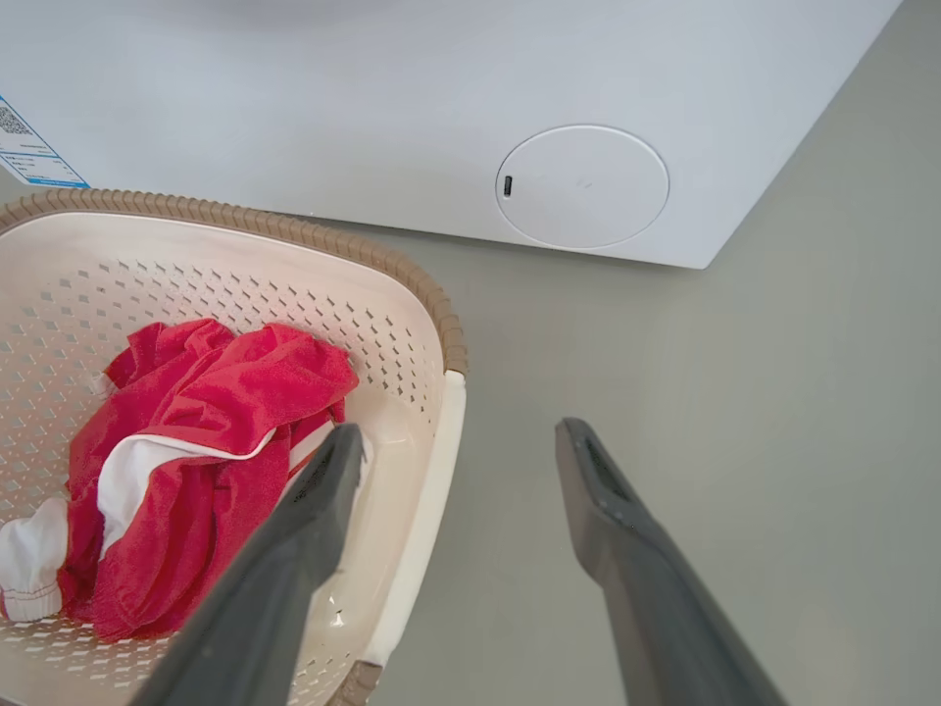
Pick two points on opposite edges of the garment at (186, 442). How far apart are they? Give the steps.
Actual size ≈ 20.2 cm
Opposite edges: (51, 614), (278, 325)
Apparent size = √((278 − 51)² + (614 − 325)²) = 367 px
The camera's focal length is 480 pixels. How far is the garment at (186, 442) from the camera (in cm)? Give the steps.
Distance from the camera = focal length × actual size ÷ apparent size = 480 × 20.2 ÷ 367 = 26.4 cm
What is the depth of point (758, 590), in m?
0.317
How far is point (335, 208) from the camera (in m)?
0.348
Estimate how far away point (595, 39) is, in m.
0.204
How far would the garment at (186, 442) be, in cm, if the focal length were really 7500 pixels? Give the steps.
Distance from the camera = focal length × actual size ÷ apparent size = 7500 × 20.2 ÷ 367 = 412.8 cm
